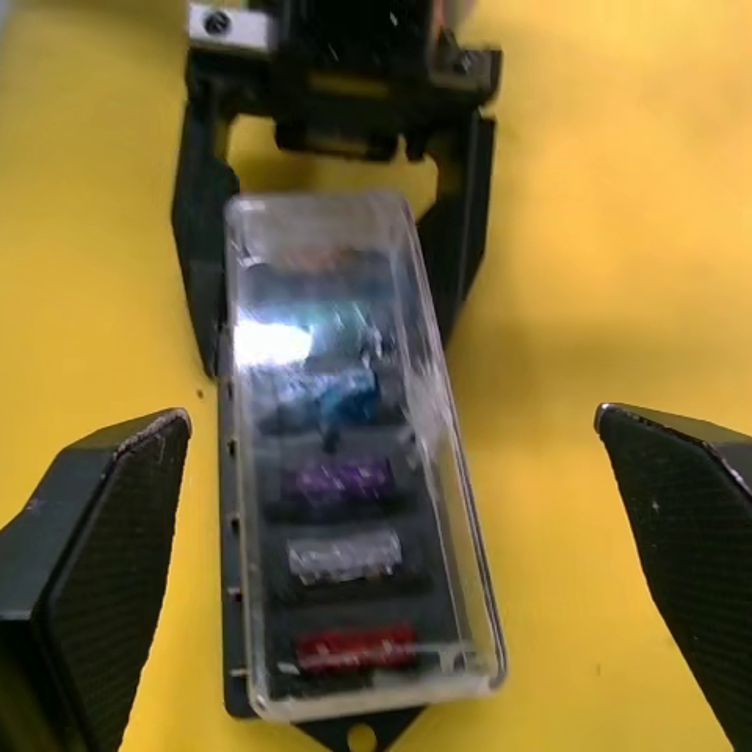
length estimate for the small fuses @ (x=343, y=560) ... 2.1 centimetres.
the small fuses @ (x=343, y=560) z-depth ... 11.6 centimetres.
